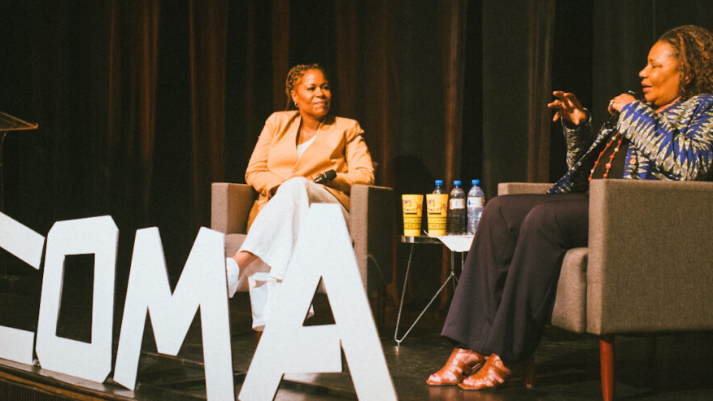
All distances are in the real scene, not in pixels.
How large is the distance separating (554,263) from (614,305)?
0.20 meters

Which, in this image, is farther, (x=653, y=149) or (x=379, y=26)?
(x=379, y=26)

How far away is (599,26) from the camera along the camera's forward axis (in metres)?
3.01

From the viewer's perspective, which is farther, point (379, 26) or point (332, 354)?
point (379, 26)

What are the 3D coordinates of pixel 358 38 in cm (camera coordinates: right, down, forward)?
(1, -84, 381)

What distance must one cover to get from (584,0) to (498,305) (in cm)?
171

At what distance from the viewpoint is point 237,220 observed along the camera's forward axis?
3132 mm

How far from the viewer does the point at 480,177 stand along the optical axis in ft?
11.5

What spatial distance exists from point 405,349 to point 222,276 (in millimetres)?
1164

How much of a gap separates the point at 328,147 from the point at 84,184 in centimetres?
322

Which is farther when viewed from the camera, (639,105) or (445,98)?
(445,98)

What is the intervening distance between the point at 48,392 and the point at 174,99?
3.31 metres

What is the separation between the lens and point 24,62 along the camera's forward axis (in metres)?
6.02

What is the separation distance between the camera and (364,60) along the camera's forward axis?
3801 millimetres

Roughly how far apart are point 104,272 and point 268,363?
567 millimetres

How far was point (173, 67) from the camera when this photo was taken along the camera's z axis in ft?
16.3

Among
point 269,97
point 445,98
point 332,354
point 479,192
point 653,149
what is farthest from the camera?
point 269,97

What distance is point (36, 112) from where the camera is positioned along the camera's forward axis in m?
5.87

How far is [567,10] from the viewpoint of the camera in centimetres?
315

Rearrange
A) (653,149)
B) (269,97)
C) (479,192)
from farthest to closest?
(269,97)
(479,192)
(653,149)

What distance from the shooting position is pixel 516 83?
3.18 meters

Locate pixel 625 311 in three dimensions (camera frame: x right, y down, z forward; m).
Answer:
(0.68, 0.28, 1.83)

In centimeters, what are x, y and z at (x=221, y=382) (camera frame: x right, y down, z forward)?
(-29, 40, 160)
